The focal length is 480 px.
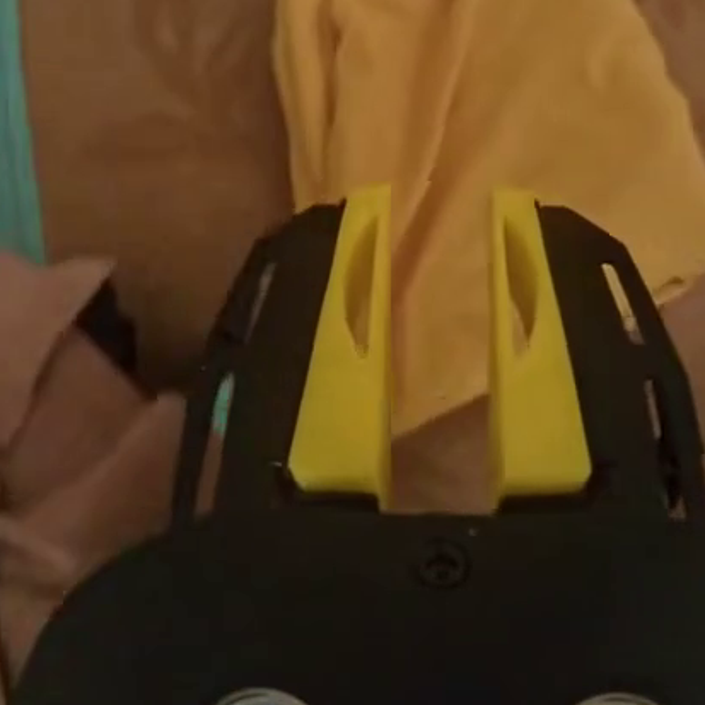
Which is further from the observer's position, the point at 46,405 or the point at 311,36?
the point at 311,36

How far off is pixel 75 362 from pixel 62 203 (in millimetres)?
122

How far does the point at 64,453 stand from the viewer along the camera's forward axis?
0.16 metres

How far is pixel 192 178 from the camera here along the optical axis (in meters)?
0.25

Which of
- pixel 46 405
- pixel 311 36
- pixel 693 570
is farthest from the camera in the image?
pixel 311 36

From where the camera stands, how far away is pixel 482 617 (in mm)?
52

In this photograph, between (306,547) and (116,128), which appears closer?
(306,547)

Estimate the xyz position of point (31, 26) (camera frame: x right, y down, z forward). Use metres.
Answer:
(-0.219, -0.181, 0.227)

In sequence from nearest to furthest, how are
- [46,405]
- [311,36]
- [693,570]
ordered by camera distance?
[693,570], [46,405], [311,36]

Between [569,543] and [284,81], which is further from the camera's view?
[284,81]

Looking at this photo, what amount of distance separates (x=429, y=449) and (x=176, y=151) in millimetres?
220

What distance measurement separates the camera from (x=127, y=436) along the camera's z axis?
0.17m

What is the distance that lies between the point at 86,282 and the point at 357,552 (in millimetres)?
177

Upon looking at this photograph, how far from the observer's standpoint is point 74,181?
0.797ft

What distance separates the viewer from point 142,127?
24.7 cm

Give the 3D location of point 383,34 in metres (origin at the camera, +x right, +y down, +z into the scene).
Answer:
(0.013, -0.189, 0.247)

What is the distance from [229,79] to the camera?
25.3 centimetres

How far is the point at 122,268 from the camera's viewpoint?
0.25m

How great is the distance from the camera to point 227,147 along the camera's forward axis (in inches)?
10.07

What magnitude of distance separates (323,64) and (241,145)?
6.7 cm

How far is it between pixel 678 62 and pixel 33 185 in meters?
0.50

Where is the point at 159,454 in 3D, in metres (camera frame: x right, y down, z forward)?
(-0.069, 0.039, 0.171)

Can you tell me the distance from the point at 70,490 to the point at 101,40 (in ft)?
0.83
